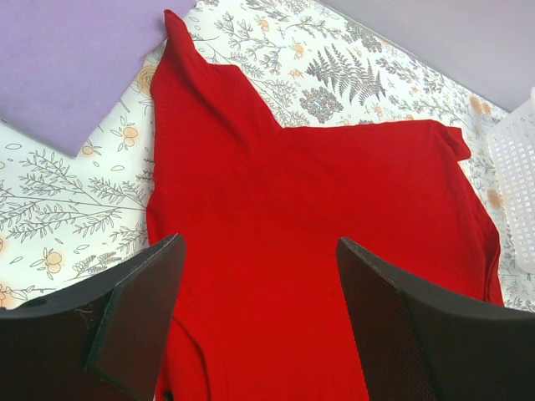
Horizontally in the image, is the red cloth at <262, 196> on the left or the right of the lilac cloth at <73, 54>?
Right.

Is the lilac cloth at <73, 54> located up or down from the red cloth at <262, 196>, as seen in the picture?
Up.

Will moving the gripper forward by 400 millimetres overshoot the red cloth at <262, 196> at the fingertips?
Yep.

